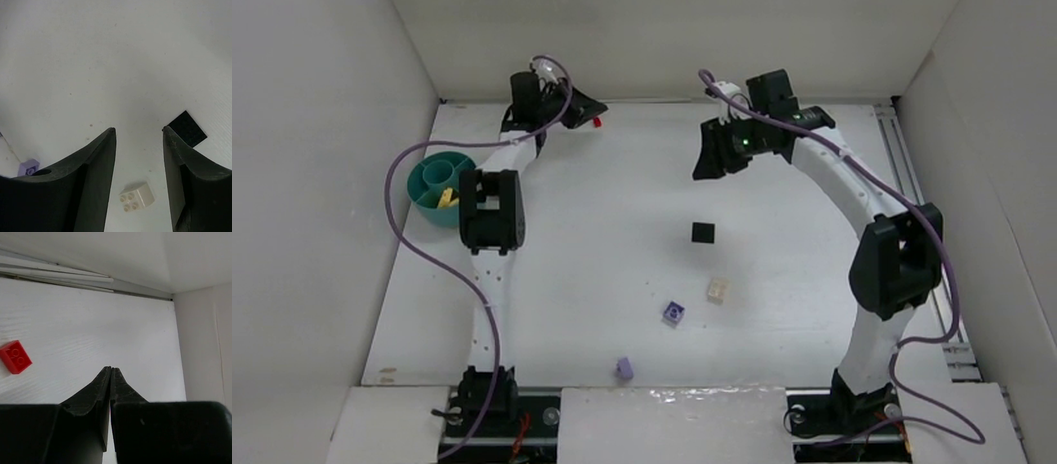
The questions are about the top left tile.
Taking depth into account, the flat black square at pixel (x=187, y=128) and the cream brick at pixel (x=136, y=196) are thirteen centimetres apart.
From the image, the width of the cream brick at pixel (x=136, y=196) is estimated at five centimetres.
